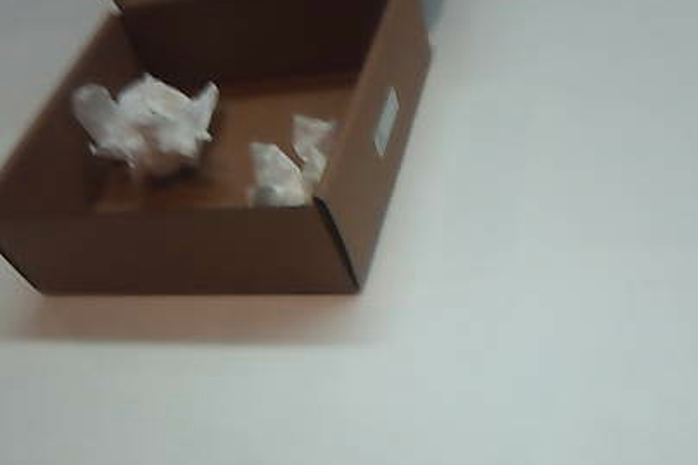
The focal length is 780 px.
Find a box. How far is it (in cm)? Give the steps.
Position in the image: (299, 21)
Edge pixels: (38, 114), (413, 114)
Size in the image = 413 - 38 = 375 px
Physical size ≈ 22.0 cm
Distance from the camera = focal length · physical size / size in the image = 780 · 22.0 / 375 = 45.8 cm
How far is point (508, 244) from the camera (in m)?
0.377
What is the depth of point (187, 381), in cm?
38.1
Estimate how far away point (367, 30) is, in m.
0.468
